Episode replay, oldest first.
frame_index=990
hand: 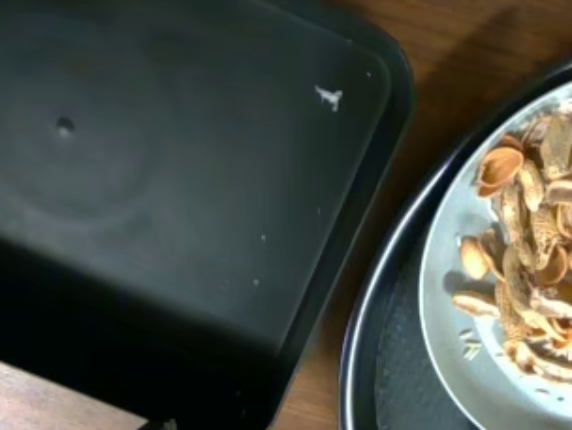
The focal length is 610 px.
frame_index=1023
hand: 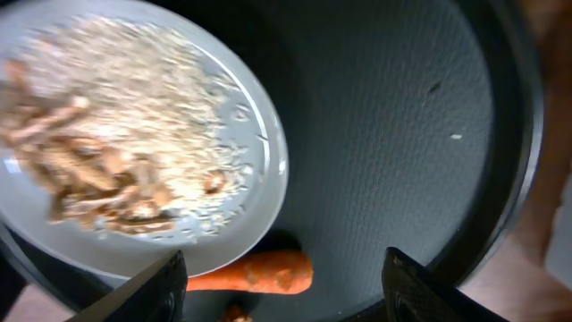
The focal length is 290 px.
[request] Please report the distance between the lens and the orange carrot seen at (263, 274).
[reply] 20.8 cm.
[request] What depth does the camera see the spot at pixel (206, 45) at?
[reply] 15.9 cm.
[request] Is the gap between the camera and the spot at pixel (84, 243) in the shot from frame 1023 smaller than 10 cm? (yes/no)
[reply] No.
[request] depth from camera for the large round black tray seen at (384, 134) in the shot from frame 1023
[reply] 19.4 cm.
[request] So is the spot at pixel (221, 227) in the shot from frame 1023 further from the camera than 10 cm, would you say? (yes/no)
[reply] Yes.
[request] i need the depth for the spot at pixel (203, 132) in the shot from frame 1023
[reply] 18.1 cm.
